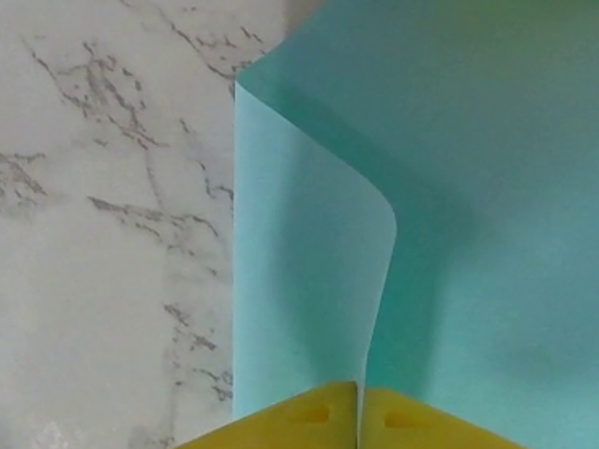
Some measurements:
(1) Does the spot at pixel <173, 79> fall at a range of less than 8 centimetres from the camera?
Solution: Nope
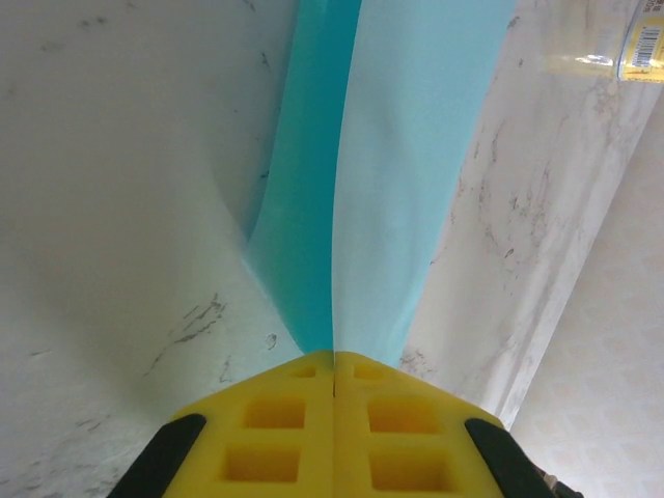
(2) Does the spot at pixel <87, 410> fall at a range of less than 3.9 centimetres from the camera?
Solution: Nope
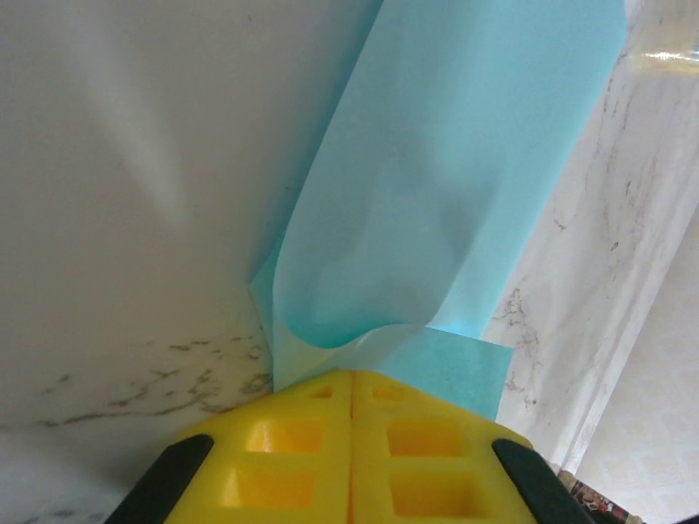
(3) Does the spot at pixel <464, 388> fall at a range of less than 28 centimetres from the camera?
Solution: Yep
